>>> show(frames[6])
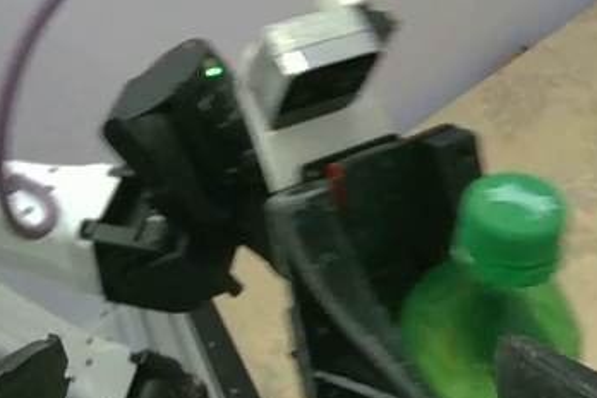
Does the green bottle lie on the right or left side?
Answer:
right
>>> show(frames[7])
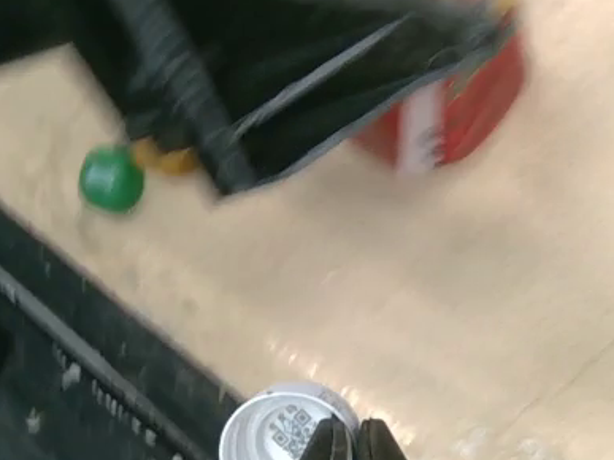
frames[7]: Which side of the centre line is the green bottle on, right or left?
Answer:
left
